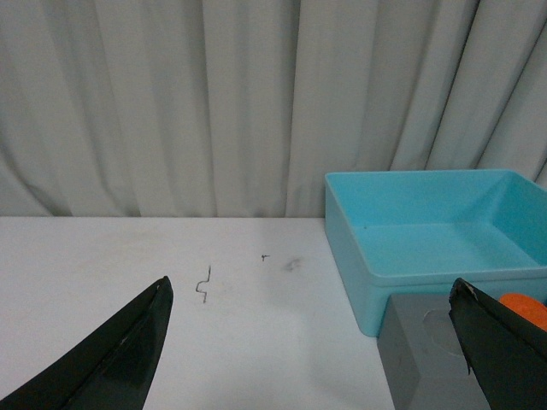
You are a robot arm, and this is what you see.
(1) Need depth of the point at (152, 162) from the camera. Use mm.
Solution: 524 millimetres from the camera.
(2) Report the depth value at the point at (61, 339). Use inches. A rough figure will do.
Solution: It's about 15 inches away.
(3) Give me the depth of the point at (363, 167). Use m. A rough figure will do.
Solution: I'd estimate 0.55 metres.
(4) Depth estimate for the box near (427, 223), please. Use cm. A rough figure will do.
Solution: Estimated at 59 centimetres.
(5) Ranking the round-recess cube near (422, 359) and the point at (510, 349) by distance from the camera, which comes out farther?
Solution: It would be the round-recess cube near (422, 359).
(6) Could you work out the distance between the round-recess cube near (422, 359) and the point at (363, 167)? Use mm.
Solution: Around 337 millimetres.
